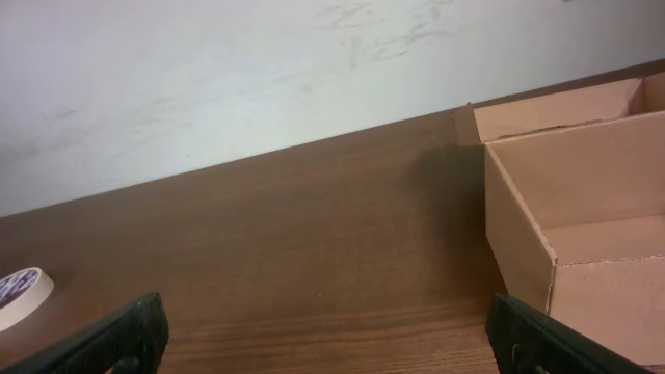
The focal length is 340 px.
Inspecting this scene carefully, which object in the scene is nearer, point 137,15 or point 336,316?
point 336,316

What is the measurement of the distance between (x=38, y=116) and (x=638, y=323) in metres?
0.87

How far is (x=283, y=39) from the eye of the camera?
1.783ft

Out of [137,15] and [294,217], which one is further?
[137,15]

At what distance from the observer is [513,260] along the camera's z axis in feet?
0.81

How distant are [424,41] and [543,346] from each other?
545 mm

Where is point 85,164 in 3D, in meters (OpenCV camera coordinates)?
(-0.497, -0.043, 0.681)

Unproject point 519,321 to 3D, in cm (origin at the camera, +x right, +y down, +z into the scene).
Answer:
(4.5, 3.3, 8.0)

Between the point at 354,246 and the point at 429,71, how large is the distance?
351 millimetres

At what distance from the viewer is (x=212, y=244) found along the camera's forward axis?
0.44 m

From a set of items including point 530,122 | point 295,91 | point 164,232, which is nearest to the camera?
point 530,122

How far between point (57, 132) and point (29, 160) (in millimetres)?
105

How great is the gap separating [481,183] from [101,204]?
68.3 centimetres

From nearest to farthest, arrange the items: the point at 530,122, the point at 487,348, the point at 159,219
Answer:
the point at 487,348
the point at 530,122
the point at 159,219

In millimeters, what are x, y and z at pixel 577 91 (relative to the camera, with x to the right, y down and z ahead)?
(272, -103, 367)

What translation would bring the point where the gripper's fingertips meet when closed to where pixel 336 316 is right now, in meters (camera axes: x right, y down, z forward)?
(0.006, 0.081, 0.204)

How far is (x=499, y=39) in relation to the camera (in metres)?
0.53

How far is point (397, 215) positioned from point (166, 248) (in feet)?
1.04

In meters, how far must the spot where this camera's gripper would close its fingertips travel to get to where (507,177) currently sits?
0.20

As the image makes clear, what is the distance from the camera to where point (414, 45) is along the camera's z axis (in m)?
0.54

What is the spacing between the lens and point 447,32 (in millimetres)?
528

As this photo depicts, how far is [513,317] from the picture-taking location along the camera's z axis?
0.08m

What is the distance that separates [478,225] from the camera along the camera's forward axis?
342 millimetres

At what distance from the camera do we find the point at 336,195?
458 mm

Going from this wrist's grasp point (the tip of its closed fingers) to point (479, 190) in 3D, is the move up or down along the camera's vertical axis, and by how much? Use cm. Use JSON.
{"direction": "up", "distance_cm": 2.9}

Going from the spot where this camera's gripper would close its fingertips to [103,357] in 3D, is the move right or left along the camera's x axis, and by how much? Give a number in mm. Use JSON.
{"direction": "left", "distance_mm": 46}

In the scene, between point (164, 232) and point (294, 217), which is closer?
point (294, 217)
